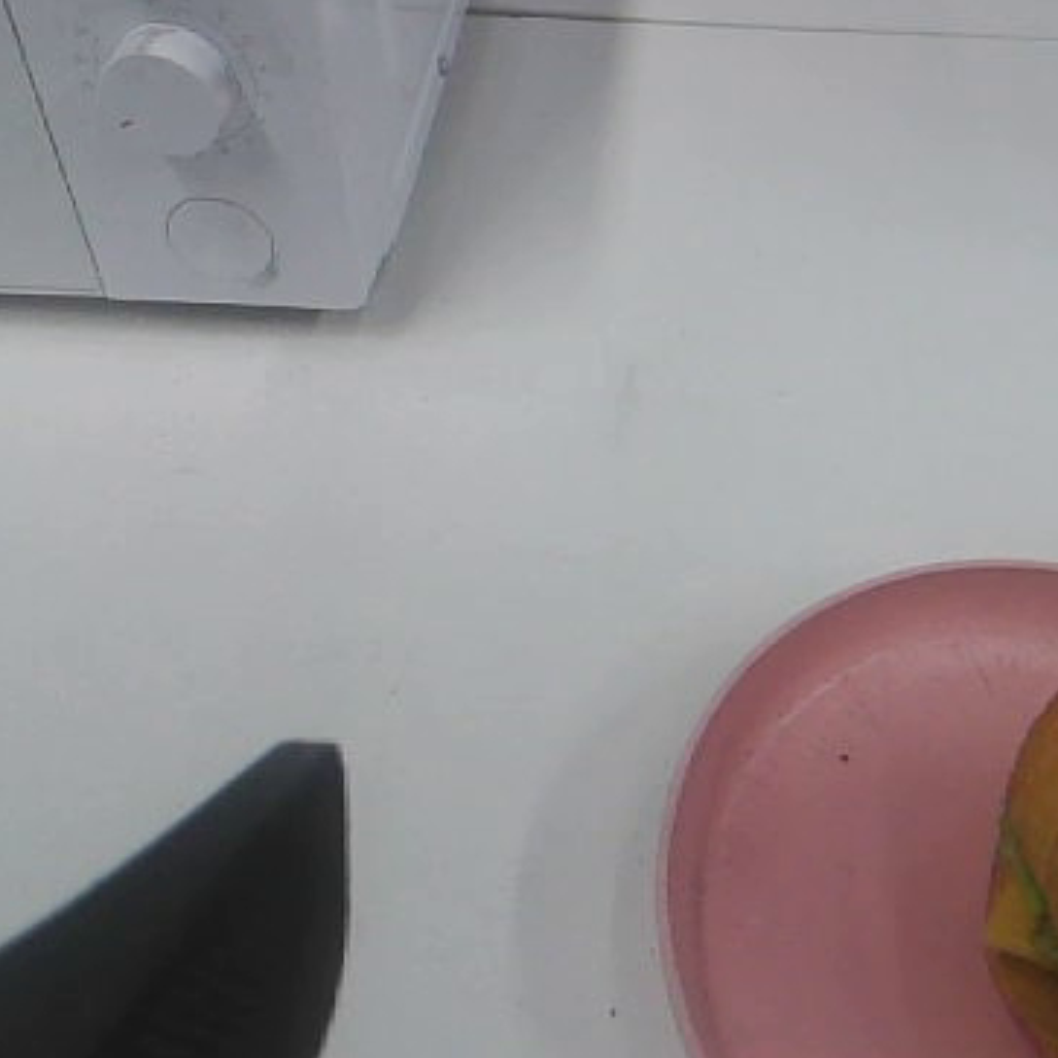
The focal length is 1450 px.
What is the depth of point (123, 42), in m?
0.449
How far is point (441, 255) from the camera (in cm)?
57.0
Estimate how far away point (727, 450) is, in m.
0.497
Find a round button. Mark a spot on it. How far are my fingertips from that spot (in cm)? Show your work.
Where the fingertips would meet: at (734, 852), depth ≈ 12.0 cm
Round button: at (222, 243), depth ≈ 50.4 cm
Ahead = object depth − fingertip depth = 50.4 − 12.0 = 38.4 cm
Right of the fingertips ≈ -17.6 cm
Down from the fingertips ≈ -11.1 cm
Total distance = √(ahead² + right² + down²) = √(38.4² + (-17.6)² + (-11.1)²) = 43.7 cm
